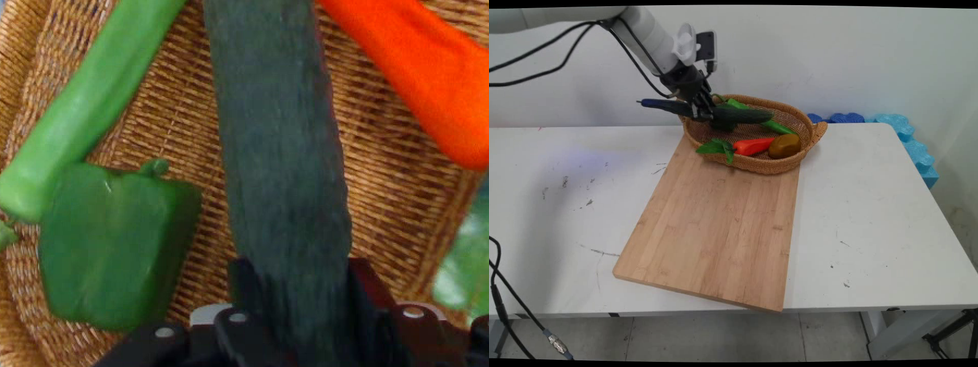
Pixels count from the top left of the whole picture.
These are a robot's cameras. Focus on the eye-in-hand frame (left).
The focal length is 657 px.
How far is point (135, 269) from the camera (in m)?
0.294
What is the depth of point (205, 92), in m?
0.351
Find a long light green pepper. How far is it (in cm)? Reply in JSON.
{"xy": [100, 90], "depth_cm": 31.8}
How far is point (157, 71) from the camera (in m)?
0.357
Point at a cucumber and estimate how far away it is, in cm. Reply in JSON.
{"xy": [280, 178], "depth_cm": 18.1}
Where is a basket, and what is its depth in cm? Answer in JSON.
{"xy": [42, 37], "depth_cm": 33.0}
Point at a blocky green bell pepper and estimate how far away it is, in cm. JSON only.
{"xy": [112, 245], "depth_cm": 29.5}
